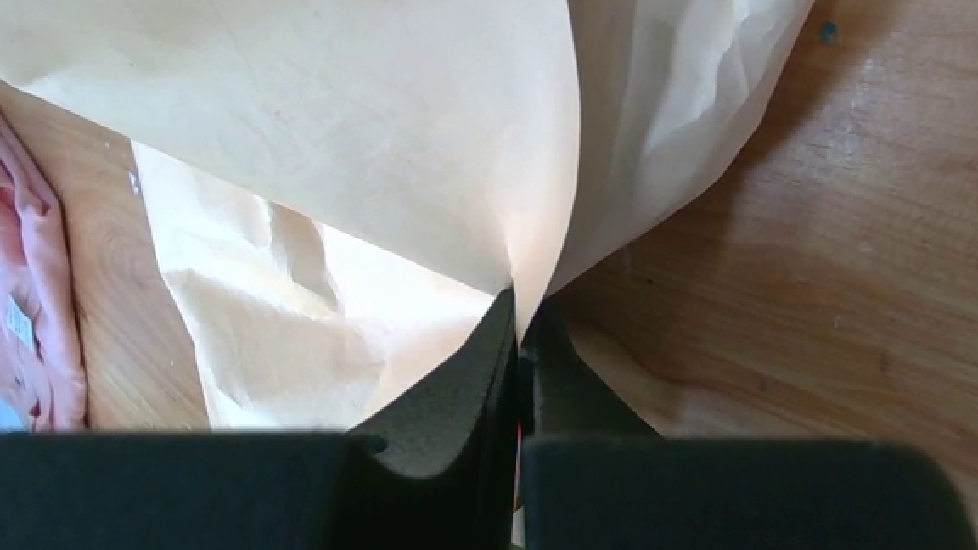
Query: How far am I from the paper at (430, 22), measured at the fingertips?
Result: Looks like 2.4 inches.
